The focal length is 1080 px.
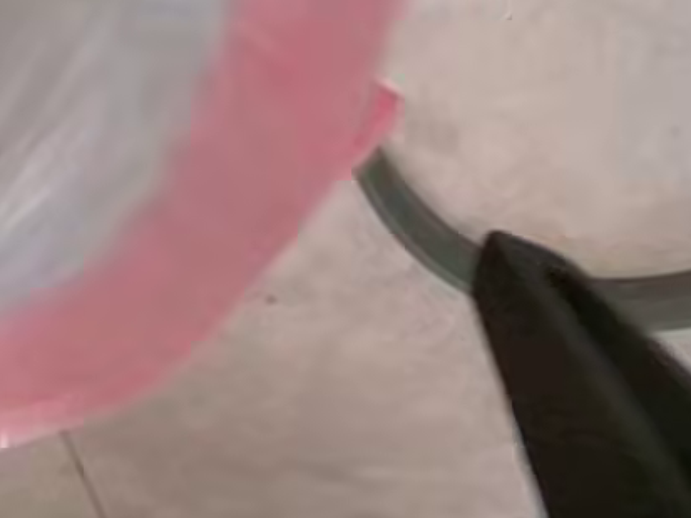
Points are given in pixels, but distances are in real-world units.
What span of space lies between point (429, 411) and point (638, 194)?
0.432ft

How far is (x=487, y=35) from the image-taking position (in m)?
0.430

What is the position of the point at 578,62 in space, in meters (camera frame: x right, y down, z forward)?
(0.084, -0.074, 0.441)

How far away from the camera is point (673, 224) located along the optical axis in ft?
1.585

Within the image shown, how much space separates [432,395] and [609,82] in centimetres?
15.8

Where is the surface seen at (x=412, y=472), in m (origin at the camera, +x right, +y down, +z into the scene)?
(0.030, 0.103, 0.537)

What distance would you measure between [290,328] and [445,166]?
9.7cm

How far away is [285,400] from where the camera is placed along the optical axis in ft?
1.659

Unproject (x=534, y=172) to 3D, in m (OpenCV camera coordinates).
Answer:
(0.072, -0.034, 0.462)

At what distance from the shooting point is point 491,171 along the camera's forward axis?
1.507 feet

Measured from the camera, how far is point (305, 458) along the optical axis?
0.525 meters

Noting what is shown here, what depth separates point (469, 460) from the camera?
53.7 centimetres

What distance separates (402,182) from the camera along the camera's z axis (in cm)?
45.6

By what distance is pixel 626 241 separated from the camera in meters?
0.485

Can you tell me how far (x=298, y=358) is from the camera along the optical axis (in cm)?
49.4
